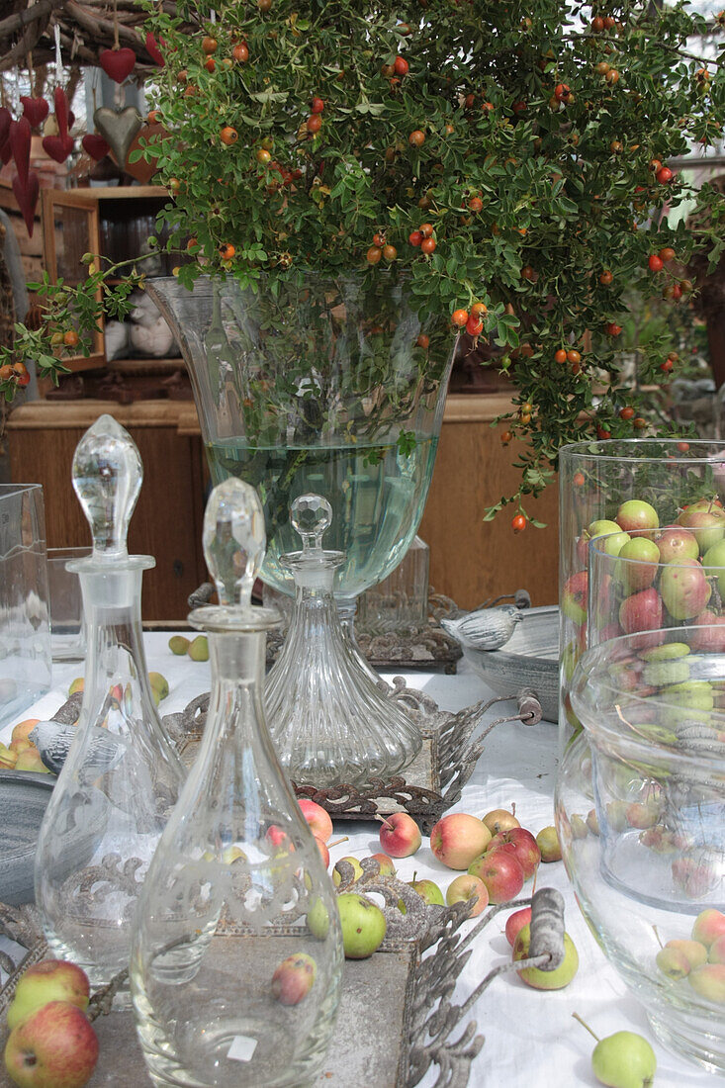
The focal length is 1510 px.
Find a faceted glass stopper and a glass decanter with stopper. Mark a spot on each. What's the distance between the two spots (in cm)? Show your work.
Faceted glass stopper: pixel (108, 485), depth ≈ 79.1 cm
Glass decanter with stopper: pixel (105, 733), depth ≈ 83.1 cm
Offset across the image ≈ 13.6 cm
Depth offset = 83.1 - 79.1 = 4.0 cm
Straight-line distance = √(offset across the image² + depth offset²) = √(13.6² + 4.0²) = 14.2 cm
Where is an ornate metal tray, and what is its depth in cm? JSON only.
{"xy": [421, 774], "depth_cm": 110.0}
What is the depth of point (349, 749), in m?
1.091
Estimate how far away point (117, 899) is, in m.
0.814
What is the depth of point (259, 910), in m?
0.730
